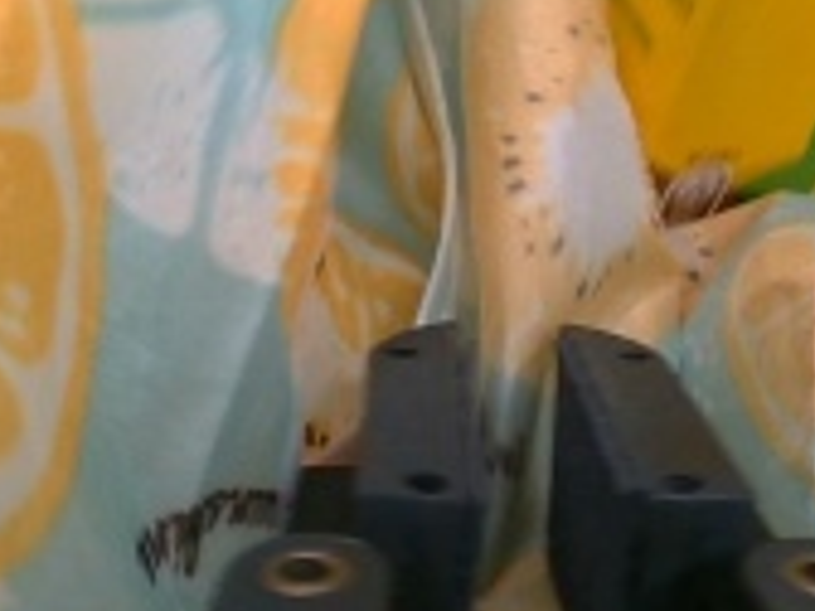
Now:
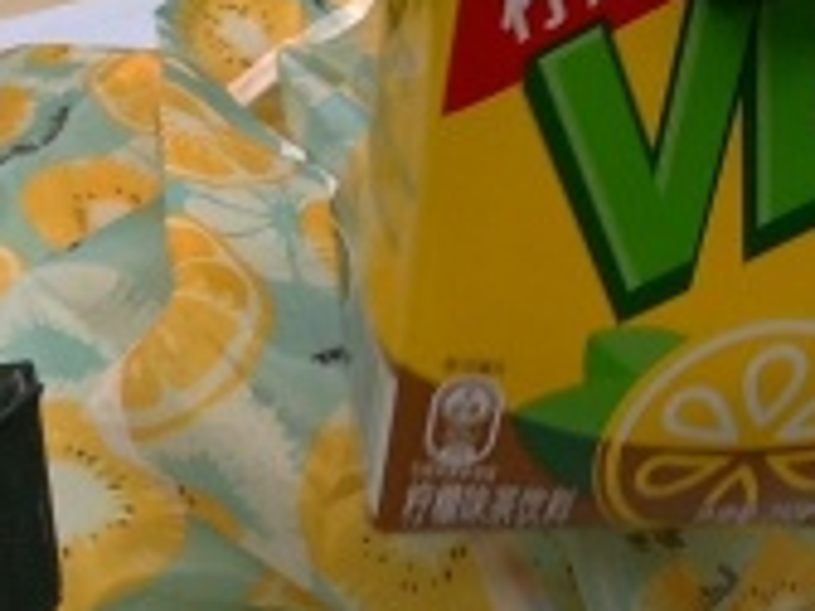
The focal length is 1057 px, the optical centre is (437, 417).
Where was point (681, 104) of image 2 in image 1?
moved
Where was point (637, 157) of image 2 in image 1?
moved
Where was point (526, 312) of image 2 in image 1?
moved
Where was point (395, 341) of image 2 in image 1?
moved
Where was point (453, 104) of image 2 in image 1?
moved
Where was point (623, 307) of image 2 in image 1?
moved
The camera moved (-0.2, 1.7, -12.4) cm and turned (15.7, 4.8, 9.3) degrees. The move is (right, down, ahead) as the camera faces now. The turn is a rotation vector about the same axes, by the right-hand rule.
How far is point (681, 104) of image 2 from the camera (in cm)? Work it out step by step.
In image 1: it moved, so can't triangulate
Depth ~ 10.0 cm
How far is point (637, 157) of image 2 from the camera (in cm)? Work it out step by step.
In image 1: it moved, so can't triangulate
Depth ~ 10.3 cm
